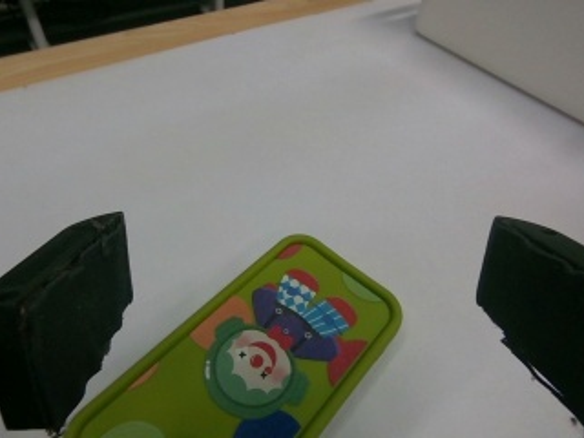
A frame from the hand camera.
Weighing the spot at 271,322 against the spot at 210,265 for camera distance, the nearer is the spot at 271,322.
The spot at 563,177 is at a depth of 302 mm.
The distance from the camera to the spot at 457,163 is 299 mm.
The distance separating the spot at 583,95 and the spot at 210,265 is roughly 337 mm.
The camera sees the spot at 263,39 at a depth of 399 mm.
